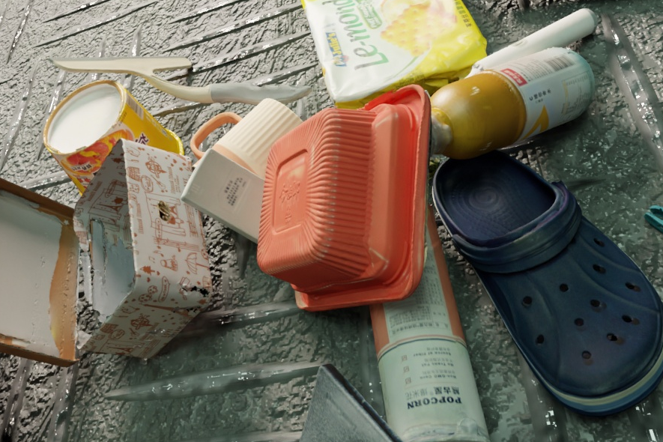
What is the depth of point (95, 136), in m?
0.738
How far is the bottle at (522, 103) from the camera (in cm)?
58.3
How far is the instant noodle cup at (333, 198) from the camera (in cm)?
55.3
